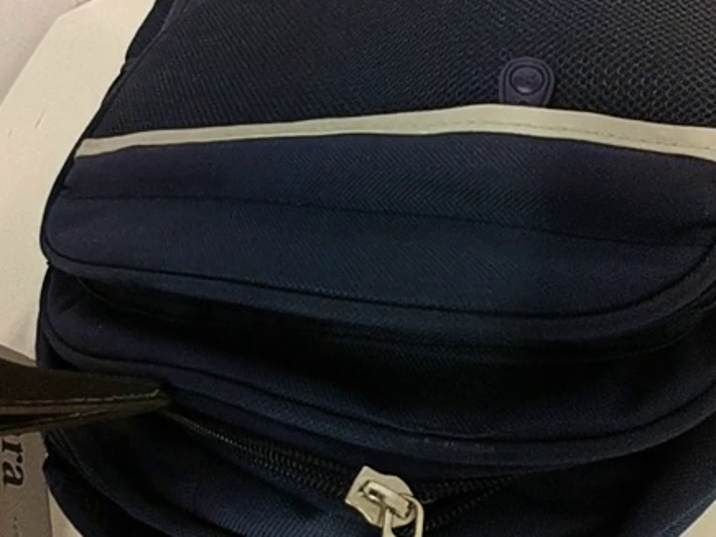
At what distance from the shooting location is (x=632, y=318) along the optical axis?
0.10 meters

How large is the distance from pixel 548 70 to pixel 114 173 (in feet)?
0.47

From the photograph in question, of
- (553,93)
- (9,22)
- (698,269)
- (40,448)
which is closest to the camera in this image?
(698,269)

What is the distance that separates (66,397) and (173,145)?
3.67 inches

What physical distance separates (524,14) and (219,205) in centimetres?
10.1

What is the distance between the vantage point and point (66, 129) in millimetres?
432

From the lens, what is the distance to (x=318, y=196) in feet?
0.48

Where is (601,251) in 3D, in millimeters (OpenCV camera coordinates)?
(52, -4, 113)

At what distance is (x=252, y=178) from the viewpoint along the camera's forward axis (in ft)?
0.51

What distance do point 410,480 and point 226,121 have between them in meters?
0.12

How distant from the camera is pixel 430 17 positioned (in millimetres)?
157

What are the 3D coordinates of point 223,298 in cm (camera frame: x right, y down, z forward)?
(-3.4, 0.7, 13.8)

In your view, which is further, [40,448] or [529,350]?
[40,448]

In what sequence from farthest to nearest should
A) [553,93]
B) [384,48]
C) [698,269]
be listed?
1. [384,48]
2. [553,93]
3. [698,269]

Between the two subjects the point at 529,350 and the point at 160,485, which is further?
the point at 160,485

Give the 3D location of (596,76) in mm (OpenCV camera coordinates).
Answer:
(57, -48, 125)

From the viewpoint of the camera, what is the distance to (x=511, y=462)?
10.5 cm

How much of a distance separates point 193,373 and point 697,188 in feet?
0.41

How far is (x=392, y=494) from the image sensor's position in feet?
0.34

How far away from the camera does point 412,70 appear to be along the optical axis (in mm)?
150

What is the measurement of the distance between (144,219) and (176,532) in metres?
0.09

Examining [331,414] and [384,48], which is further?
[384,48]

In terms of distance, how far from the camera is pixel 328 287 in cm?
13.0
